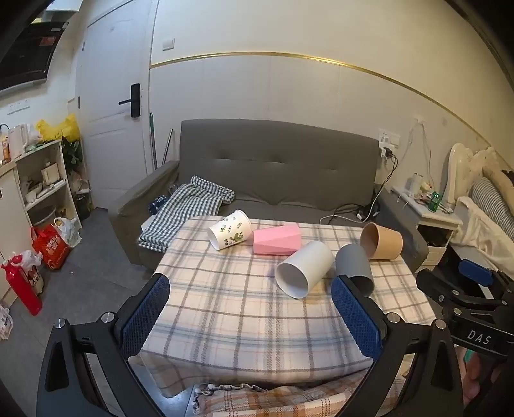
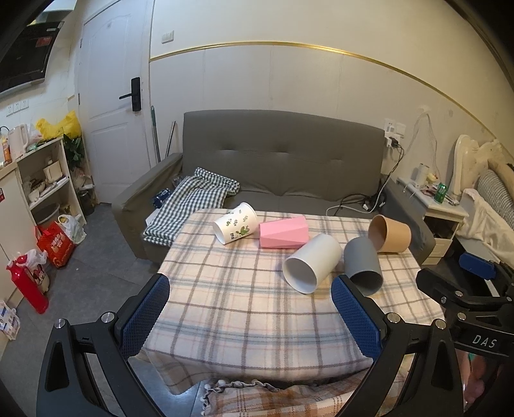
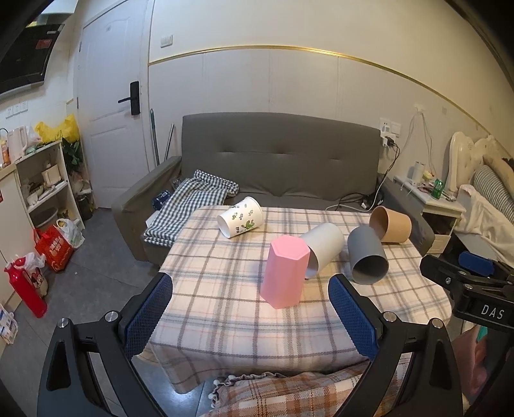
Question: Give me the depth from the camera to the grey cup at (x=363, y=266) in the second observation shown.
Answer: 280 millimeters.

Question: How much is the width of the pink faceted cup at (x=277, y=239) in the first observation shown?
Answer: Around 61 millimeters, I'd say.

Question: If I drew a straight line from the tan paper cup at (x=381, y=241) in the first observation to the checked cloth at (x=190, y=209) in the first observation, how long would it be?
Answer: About 778 millimeters, straight-line.

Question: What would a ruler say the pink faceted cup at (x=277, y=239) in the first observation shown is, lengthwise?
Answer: It measures roughly 99 millimeters.

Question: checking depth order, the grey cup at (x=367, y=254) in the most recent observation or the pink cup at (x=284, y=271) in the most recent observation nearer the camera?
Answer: The pink cup is nearer.

